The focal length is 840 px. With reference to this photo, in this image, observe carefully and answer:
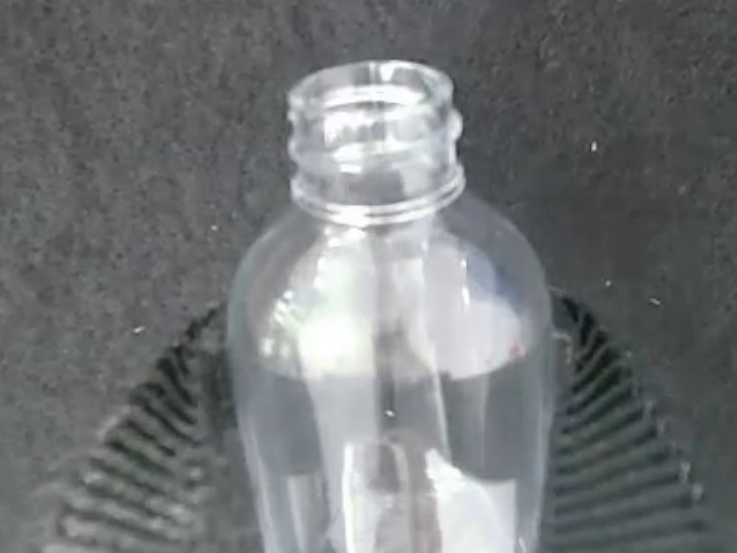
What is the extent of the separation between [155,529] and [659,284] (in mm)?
96

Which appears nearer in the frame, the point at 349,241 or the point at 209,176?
the point at 349,241

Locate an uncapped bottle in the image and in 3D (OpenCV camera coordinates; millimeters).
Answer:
(390, 413), at (3, 17, 106)

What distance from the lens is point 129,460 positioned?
100 millimetres

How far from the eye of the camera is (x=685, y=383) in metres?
0.153

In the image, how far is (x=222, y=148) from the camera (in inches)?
5.92

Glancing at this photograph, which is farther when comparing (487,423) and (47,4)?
(47,4)

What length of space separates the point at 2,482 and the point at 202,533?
3.43 inches

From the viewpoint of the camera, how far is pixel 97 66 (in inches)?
5.86

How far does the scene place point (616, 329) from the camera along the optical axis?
15.2 centimetres

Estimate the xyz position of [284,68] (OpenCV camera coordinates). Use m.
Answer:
(-0.015, -0.036, 0.146)

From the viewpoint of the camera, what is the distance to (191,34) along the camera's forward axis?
0.146 metres

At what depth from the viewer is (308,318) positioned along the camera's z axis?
0.106 metres

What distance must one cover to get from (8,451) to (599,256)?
0.115 m

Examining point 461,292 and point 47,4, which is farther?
point 47,4

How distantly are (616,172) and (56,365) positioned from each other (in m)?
0.107

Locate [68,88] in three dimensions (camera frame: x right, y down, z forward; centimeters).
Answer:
(-5.2, -3.3, 15.0)

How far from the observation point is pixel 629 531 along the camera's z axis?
8.9 cm
